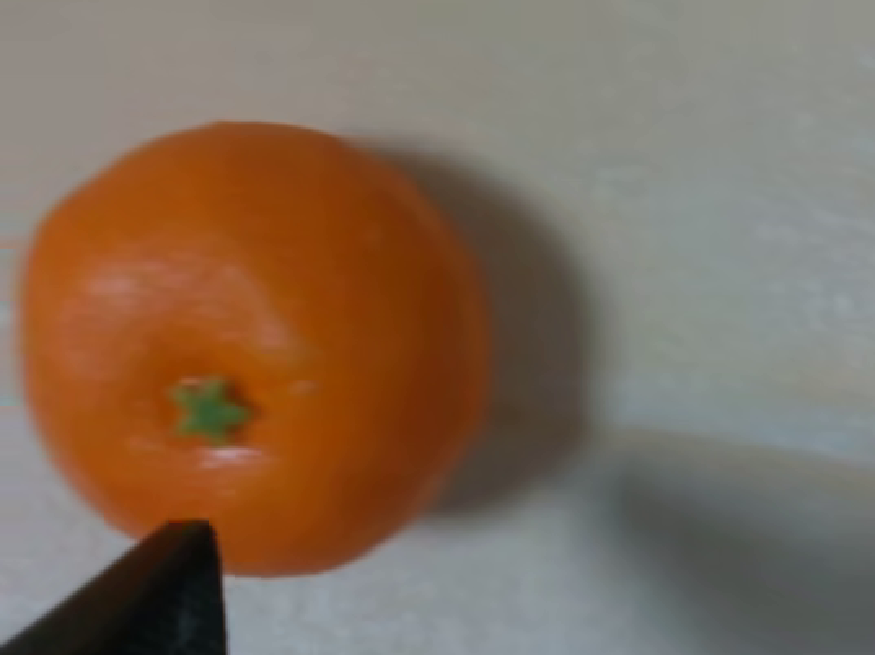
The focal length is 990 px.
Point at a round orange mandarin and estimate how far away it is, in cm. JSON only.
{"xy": [246, 344], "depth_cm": 14.2}
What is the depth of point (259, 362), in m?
0.142
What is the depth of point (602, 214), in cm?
18.9
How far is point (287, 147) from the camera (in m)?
0.157
